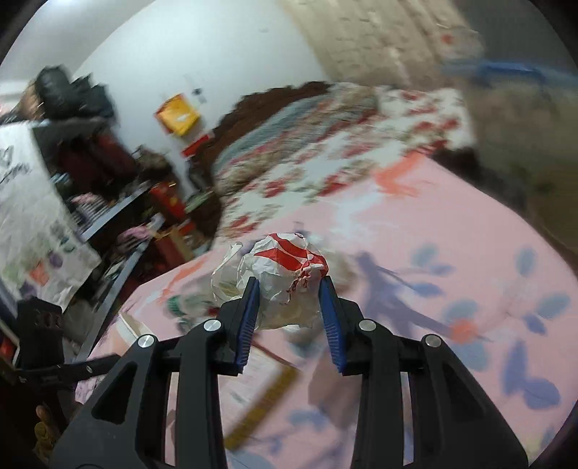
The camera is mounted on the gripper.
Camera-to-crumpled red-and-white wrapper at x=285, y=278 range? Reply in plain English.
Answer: Estimated at 12 centimeters.
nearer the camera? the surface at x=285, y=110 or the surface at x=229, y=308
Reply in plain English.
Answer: The closer one is the surface at x=229, y=308.
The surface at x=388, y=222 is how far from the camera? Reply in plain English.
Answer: I'd estimate 32 centimeters.
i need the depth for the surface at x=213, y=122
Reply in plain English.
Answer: The depth is 206 centimeters.
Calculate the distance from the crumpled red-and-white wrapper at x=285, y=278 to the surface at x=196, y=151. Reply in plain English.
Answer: That's roughly 242 centimeters.
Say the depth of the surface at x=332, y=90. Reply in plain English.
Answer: I'd say 194 centimeters.
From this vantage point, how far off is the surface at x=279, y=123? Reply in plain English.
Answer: It's roughly 188 centimeters from the lens.
